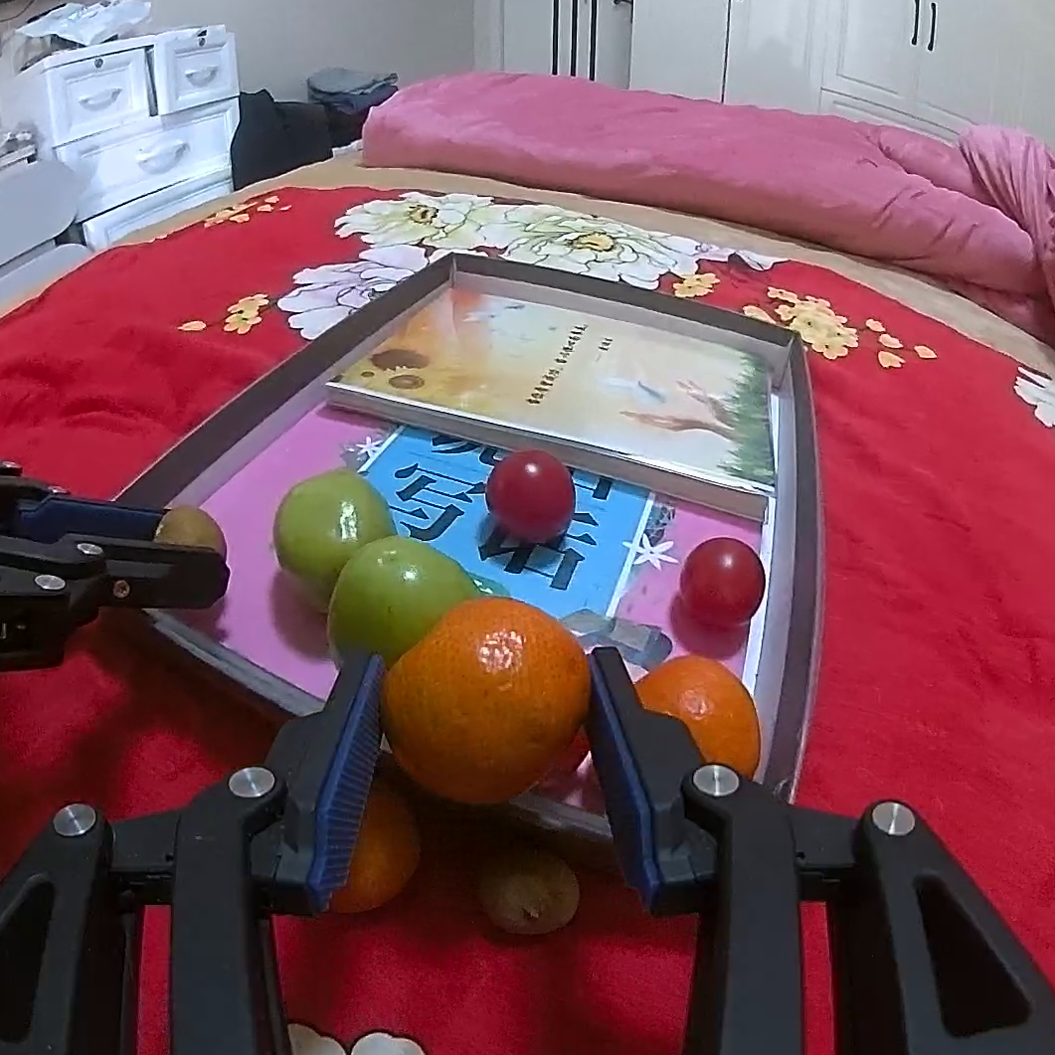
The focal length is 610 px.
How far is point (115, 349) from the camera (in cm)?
32.3
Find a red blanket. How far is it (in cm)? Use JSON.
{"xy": [960, 683], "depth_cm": 16.5}
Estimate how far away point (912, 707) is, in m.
0.160
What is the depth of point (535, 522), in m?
0.204
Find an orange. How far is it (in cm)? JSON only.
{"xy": [484, 702], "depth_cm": 9.8}
